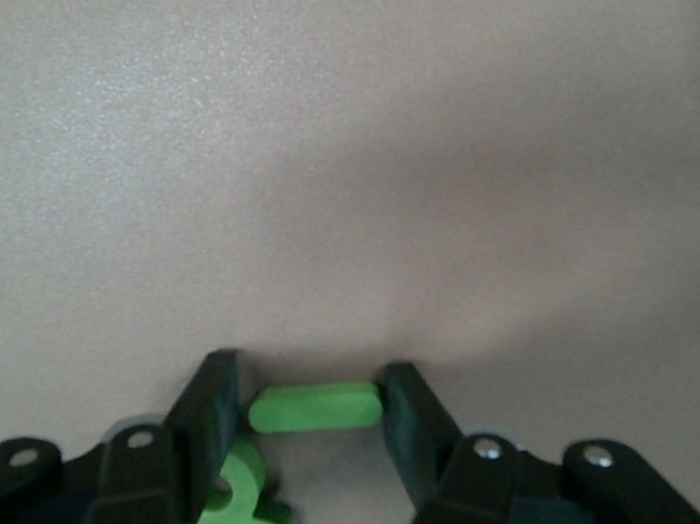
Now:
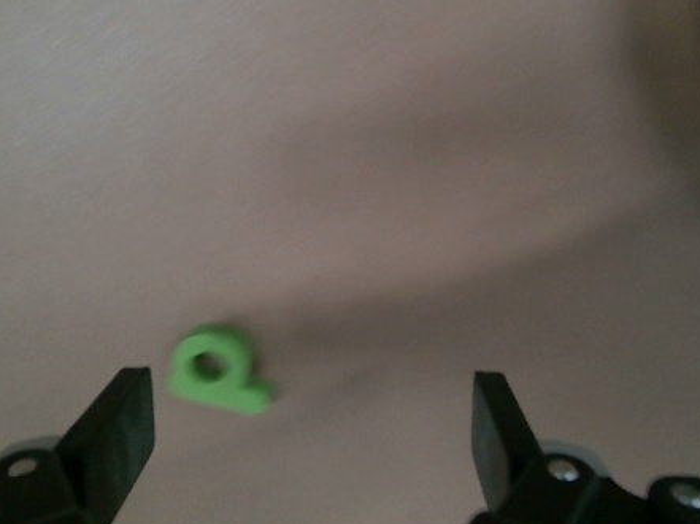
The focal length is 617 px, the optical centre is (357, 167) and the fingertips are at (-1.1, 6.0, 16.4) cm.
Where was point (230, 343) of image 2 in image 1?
[234, 461]
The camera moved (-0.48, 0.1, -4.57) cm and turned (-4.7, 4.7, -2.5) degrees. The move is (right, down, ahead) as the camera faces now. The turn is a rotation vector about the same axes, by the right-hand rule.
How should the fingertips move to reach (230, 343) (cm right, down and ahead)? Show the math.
In image 1: (234, 461)
Lens distortion: small
With the camera's turn undone = (234, 461) rotated by (4.7, -4.7, 2.5) degrees = (174, 400)
Disparity in y = 400 − 343 = 57 px
Pixels from centre = 400 − 167 = 233 px
Depth = (focal length × move down − pixels from centre × move ahead) ÷ disparity = (617 × 0.1 − 233 × (-4.57)) ÷ 57 = (61.7 − (-1064.81)) ÷ 57 = 1126.51 ÷ 57 = 19.8 cm
Right of the camera = (x − centre x) × depth ÷ focal length = (230 − 357) × 19.8 ÷ 617 = -4.1 cm
Down from the camera = (y − centre y) × depth ÷ focal length = (343 − 167) × 19.8 ÷ 617 = 5.6 cm
Offset = (right, down, depth) − fingertips = (-4.1, 5.6, 19.8) − (-1.1, 6.0, 16.4) = (-3.0, -0.4, 3.4) cm
If I closed now, would that point be between the fingertips? no
